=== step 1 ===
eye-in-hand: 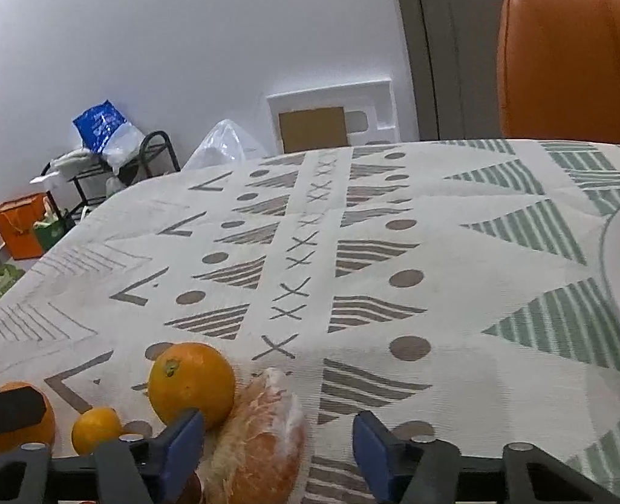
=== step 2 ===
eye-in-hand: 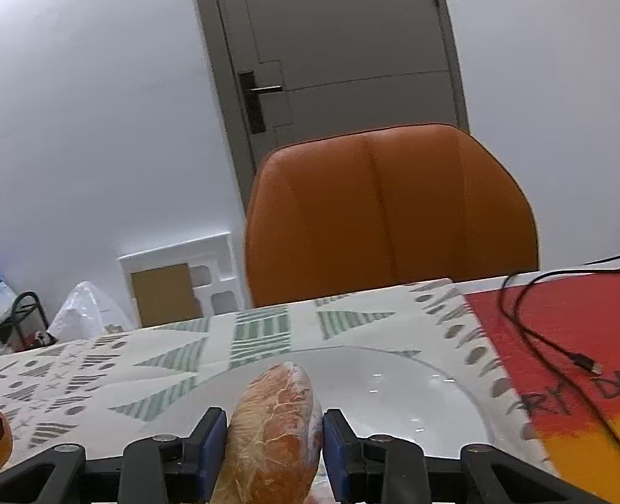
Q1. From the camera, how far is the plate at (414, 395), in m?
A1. 0.265 m.

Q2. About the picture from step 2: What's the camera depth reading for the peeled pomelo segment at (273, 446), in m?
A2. 0.110 m.

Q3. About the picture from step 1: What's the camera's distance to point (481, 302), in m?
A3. 0.213 m.

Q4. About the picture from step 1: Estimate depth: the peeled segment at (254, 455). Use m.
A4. 0.150 m.

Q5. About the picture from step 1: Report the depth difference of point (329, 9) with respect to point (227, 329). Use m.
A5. 1.184 m.

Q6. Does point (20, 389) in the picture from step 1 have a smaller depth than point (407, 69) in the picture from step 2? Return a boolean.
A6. True

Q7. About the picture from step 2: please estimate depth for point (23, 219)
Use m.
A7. 1.652 m.

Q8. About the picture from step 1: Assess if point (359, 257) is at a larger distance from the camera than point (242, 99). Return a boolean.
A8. False

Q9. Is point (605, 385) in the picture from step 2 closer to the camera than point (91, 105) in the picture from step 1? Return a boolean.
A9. True

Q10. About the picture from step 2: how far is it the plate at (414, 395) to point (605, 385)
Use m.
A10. 0.156 m.

